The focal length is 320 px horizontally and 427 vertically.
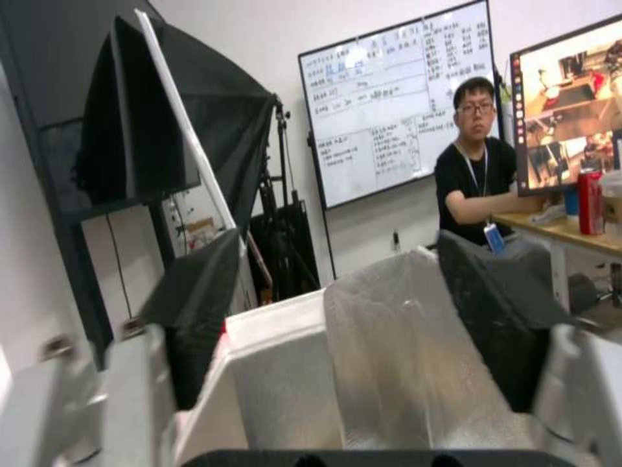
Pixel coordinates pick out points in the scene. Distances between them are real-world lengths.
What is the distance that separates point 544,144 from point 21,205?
1.510m

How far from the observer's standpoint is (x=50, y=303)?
741mm

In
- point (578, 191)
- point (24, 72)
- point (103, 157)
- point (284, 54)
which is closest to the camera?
point (24, 72)

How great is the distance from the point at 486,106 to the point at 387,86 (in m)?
1.031

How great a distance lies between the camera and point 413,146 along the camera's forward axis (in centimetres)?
260.8

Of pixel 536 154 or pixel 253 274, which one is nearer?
pixel 536 154

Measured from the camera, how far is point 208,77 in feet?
3.737

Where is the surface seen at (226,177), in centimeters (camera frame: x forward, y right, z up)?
(116.1, -31.9, 16.2)

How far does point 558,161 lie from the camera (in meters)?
1.054

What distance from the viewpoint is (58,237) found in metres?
0.709

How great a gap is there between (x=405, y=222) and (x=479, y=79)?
1392 mm

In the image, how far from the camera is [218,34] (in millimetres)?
2405

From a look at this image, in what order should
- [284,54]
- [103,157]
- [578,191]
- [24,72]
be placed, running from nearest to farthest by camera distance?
[24,72]
[103,157]
[578,191]
[284,54]

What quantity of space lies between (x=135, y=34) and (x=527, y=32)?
3.079m

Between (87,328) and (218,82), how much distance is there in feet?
2.459

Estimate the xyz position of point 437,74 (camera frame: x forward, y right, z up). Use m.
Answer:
(2.561, 1.022, 0.992)

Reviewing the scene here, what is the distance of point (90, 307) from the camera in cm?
74.8

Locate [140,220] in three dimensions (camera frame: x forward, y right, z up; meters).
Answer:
(1.179, -0.649, 0.043)

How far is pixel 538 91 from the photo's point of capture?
1.051m

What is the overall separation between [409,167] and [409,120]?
0.282 m

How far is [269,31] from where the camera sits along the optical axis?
8.036ft

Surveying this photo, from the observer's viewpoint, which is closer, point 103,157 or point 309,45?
point 103,157

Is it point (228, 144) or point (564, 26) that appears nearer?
point (228, 144)
